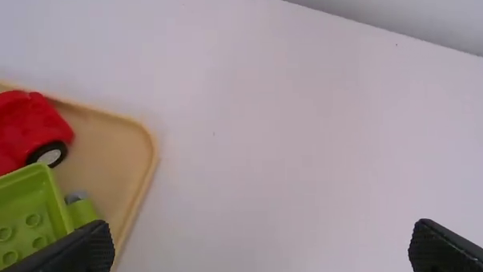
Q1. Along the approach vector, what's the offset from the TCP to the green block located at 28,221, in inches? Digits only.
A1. 3.2

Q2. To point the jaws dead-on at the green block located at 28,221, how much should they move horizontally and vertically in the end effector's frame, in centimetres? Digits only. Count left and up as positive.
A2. [15.2, -7.2]

